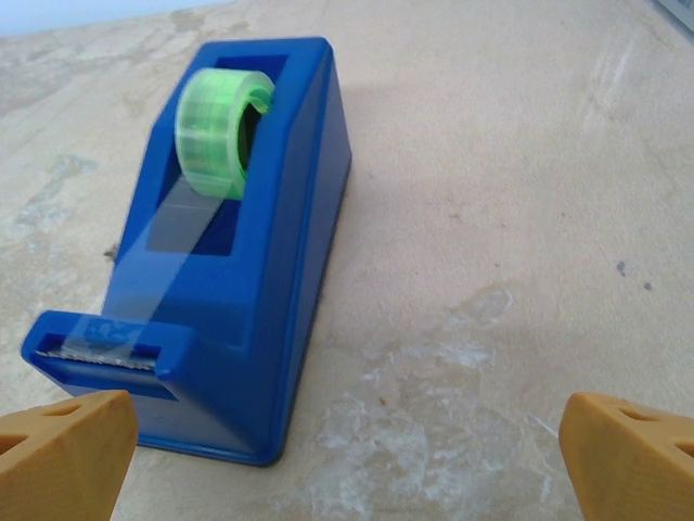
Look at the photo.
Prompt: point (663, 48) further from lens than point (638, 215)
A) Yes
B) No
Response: A) Yes

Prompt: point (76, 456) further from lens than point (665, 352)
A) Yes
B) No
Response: B) No

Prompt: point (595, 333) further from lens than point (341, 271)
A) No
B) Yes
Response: A) No

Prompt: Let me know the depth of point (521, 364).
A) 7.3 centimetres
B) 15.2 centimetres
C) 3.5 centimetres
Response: B) 15.2 centimetres

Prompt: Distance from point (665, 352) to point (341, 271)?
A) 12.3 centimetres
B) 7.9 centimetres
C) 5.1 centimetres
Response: A) 12.3 centimetres

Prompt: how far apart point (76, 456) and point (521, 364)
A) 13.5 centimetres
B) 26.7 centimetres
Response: A) 13.5 centimetres

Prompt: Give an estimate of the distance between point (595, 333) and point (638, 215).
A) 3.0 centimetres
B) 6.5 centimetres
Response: B) 6.5 centimetres

